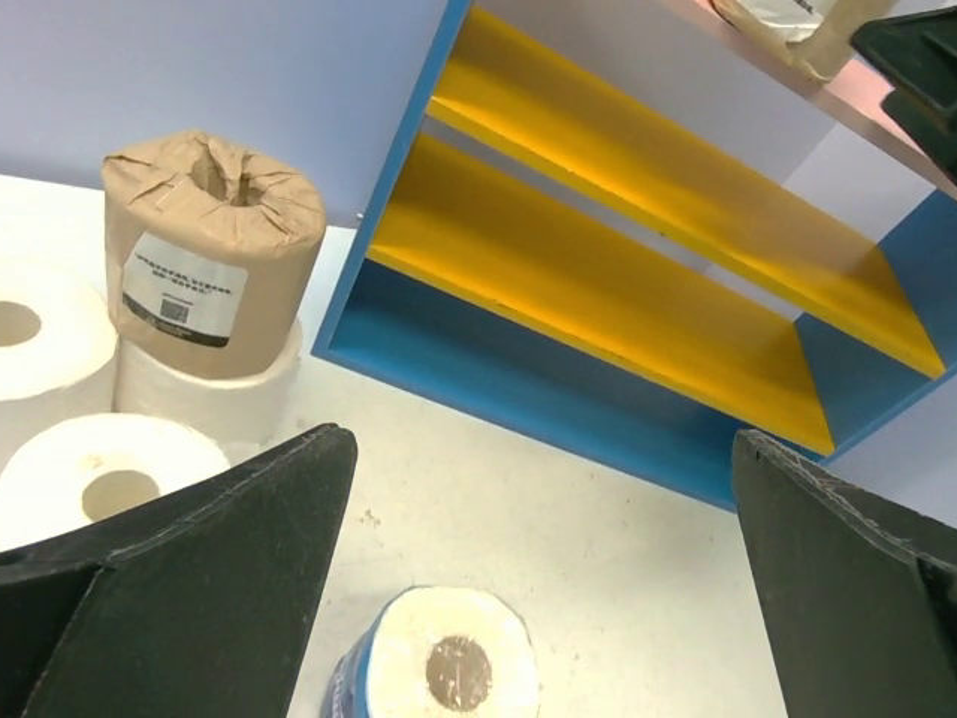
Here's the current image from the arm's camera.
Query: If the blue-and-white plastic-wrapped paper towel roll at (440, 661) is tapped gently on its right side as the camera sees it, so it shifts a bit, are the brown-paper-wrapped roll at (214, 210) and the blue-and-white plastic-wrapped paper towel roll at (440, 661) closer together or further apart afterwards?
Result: closer together
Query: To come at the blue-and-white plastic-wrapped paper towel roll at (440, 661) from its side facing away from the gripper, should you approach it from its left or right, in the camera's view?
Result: left
